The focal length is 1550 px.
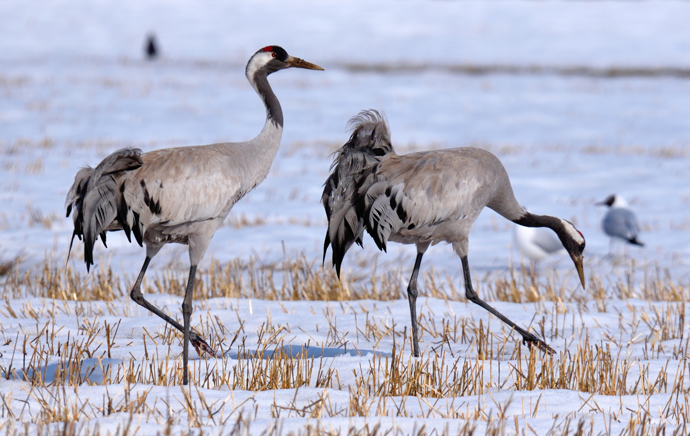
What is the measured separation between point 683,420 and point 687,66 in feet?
227

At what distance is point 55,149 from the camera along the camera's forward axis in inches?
1268

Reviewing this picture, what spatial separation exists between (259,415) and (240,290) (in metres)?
6.43

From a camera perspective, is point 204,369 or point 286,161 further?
point 286,161

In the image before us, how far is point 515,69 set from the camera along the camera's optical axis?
72.1 m

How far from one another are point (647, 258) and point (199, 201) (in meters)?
10.3

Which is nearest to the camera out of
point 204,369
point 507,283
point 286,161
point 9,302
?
point 204,369

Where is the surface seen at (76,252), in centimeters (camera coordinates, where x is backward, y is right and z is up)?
(-1633, -283, -36)

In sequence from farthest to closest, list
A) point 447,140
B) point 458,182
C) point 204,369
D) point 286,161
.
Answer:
point 447,140 > point 286,161 > point 458,182 > point 204,369

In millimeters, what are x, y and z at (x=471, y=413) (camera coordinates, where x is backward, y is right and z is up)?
(-6121, 500, -771)

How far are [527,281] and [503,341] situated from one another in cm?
507

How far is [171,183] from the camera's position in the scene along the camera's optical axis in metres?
8.76

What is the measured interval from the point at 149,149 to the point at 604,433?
27868 mm

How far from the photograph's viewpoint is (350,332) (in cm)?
1023

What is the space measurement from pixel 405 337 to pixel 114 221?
1798 millimetres

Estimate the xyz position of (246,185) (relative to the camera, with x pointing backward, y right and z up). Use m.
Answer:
(-9.48, -0.61, 0.20)

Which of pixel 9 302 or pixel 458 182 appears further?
pixel 9 302

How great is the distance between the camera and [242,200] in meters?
24.8

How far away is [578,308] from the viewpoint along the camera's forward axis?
37.3ft

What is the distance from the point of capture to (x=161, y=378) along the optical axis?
275 inches

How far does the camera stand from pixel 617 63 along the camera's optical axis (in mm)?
76312

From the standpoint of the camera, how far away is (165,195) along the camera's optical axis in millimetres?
8734

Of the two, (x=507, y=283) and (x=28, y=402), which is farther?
(x=507, y=283)
